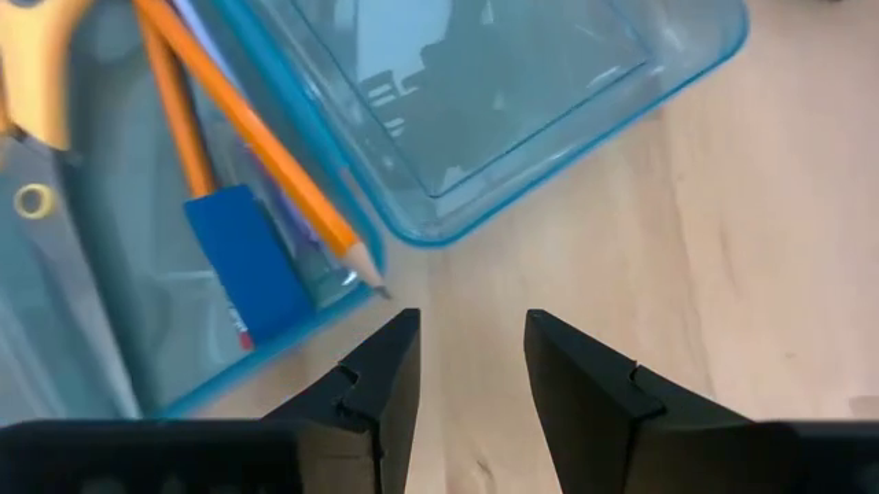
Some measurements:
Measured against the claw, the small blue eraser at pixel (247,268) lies left.
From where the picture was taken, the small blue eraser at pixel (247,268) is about 134 mm away.
